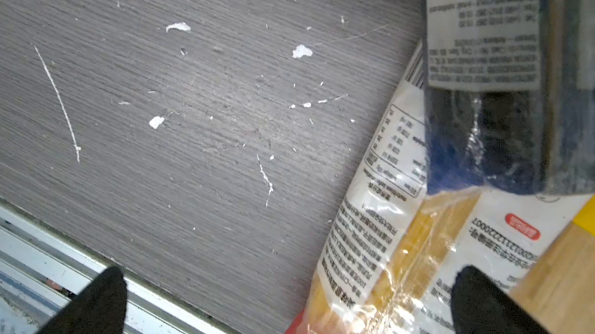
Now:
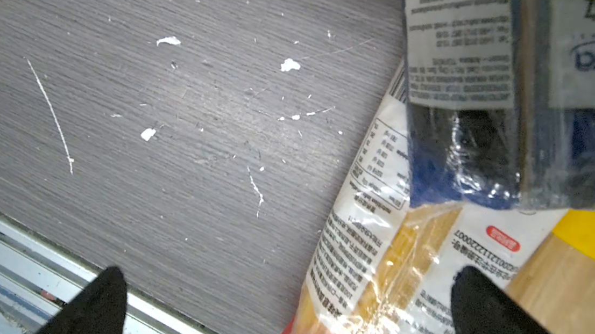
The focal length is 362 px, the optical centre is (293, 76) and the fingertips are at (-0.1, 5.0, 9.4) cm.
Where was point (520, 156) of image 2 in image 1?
[545, 139]
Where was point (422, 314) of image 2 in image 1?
[438, 304]
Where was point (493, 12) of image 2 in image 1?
out of view
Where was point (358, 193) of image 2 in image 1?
[372, 181]
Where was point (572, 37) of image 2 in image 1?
out of view
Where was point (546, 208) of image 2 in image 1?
[571, 193]
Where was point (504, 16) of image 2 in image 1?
out of view
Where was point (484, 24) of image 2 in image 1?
[511, 3]
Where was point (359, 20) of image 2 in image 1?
[374, 5]
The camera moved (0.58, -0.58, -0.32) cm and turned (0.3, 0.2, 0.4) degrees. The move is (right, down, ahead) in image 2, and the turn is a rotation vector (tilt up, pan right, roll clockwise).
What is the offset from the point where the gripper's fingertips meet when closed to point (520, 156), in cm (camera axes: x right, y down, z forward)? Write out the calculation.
Match in image 1: (545, 139)
Lens distortion: small
Without the rotation = (545, 139) rotated by (-0.3, -0.2, -0.4) degrees = (544, 139)
Parallax in x = 544 - 520 = 24 px
Pixels from centre = 544 - 293 = 251 px
Depth = (focal length * move right - pixels from centre * move ahead) / parallax = (362 * 0.58 - 251 * (-0.32)) / 24 = (209.96 - (-80.32)) / 24 = 290.28 / 24 = 12.1 cm
Right of the camera ≈ 7.7 cm
Down from the camera ≈ 2.5 cm
From the fingertips = (right, down, depth) - fingertips = (7.7, 2.5, 12.1) - (-0.1, 5.0, 9.4) = (7.8, -2.5, 2.7) cm
Between the fingers? no
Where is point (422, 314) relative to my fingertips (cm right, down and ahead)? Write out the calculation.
Match in image 1: (438, 304)
Lens distortion: small
Without the rotation = (438, 304) rotated by (-0.3, -0.2, -0.4) degrees = (439, 305)
Parallax in x = 439 - 422 = 17 px
Pixels from centre = 439 - 293 = 146 px
Depth = (focal length * move right - pixels from centre * move ahead) / parallax = (362 * 0.58 - 146 * (-0.32)) / 17 = (209.96 - (-46.72)) / 17 = 256.68 / 17 = 15.1 cm
Right of the camera ≈ 5.4 cm
Down from the camera ≈ 9.3 cm
From the fingertips = (right, down, depth) - fingertips = (5.4, 9.3, 15.1) - (-0.1, 5.0, 9.4) = (5.5, 4.3, 5.7) cm
Between the fingers? no
